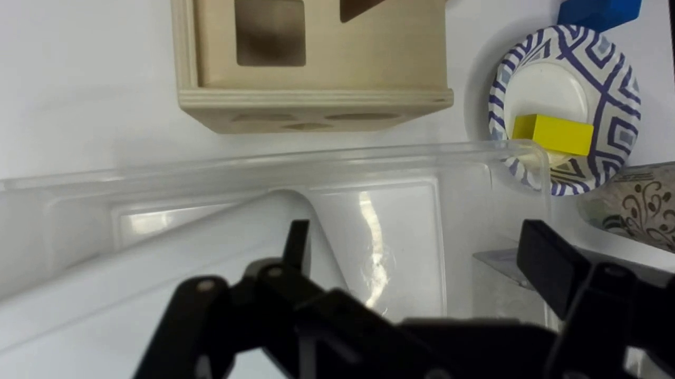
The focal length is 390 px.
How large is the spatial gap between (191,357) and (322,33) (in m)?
0.17

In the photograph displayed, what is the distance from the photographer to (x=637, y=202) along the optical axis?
12.47 inches

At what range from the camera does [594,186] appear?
0.35 m

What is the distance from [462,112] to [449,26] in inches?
3.11

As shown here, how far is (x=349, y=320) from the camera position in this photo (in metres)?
0.09

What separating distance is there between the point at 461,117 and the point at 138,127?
0.912 feet

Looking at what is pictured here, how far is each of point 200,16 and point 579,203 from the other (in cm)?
37.5

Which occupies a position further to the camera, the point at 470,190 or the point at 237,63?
the point at 470,190

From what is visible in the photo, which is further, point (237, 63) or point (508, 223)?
point (508, 223)

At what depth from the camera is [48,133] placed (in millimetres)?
293

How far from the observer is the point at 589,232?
1.287 feet

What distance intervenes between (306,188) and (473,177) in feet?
0.47

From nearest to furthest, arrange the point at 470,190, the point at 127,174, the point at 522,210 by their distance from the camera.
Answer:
the point at 127,174 < the point at 522,210 < the point at 470,190

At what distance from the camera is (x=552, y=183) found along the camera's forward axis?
0.34 meters

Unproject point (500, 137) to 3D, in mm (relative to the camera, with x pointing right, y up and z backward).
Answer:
(136, 46, -331)

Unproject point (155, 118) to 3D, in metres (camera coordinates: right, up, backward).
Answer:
(-0.147, 0.058, -0.307)

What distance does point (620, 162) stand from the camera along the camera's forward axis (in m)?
0.35

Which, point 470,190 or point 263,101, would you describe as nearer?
point 263,101

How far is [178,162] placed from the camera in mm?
312

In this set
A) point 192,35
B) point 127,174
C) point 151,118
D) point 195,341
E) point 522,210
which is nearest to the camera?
point 195,341

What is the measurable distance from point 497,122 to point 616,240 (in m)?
0.20

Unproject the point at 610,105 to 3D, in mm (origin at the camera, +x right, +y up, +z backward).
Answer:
(255, 81, -366)

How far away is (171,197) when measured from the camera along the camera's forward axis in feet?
1.01
